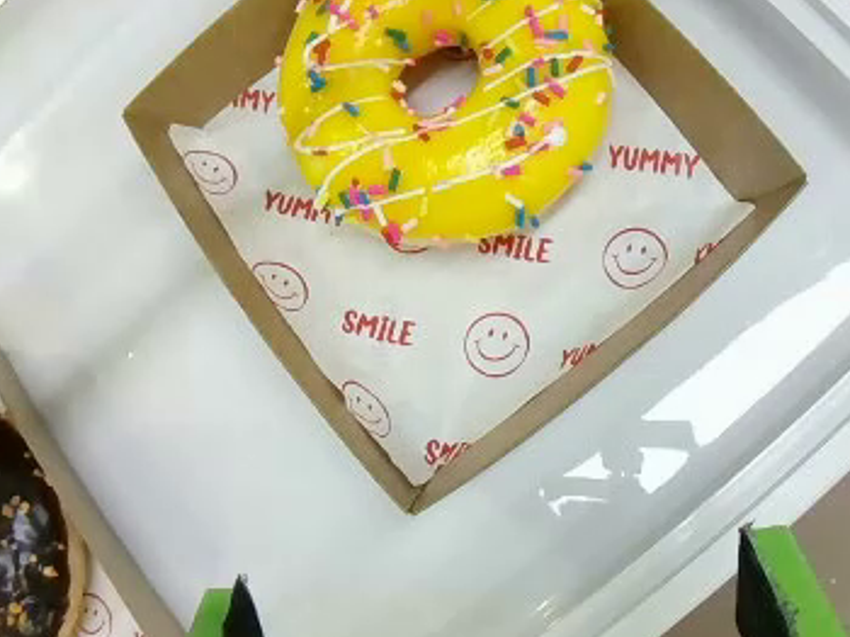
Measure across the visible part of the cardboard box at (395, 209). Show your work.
True span ~ 13.7 cm
Opposite edges: (258, 324), (646, 1)
Span in the image = sqrt((646 - 258)**2 + (324 - 1)**2) = 505 px
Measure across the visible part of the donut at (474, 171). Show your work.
True span ~ 8.9 cm
Opposite edges: (281, 97), (610, 66)
Span in the image = sqrt((610 - 281)**2 + (97 - 66)**2) = 330 px
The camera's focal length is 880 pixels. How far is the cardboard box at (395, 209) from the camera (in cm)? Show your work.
Distance = focal length * true span / span in the image = 880 * 13.7 / 505 = 23.9 cm
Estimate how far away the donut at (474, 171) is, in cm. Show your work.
Distance = focal length * true span / span in the image = 880 * 8.9 / 330 = 23.7 cm
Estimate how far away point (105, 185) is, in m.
0.269
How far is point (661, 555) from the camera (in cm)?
20.9
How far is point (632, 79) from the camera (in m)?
0.246
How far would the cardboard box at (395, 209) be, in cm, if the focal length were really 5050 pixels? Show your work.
Distance = focal length * true span / span in the image = 5050 * 13.7 / 505 = 137.0 cm
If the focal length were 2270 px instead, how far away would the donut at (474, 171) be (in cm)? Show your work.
Distance = focal length * true span / span in the image = 2270 * 8.9 / 330 = 61.2 cm
